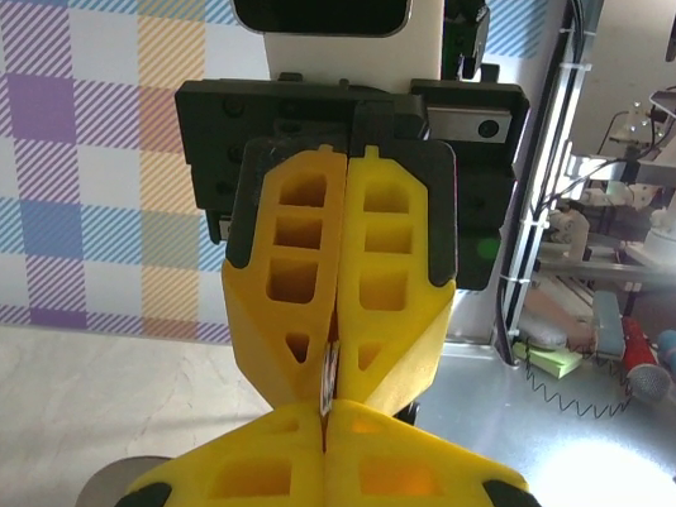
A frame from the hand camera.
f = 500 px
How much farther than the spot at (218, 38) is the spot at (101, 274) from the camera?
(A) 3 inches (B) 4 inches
(B) 4 inches
